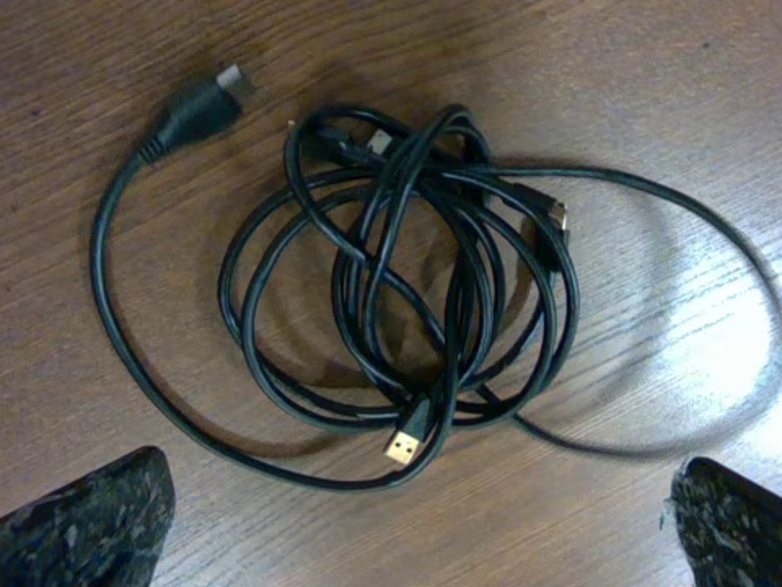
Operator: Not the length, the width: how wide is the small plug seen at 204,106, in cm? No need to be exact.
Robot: 2 cm.
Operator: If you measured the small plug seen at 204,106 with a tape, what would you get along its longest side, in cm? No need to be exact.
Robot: 4 cm.
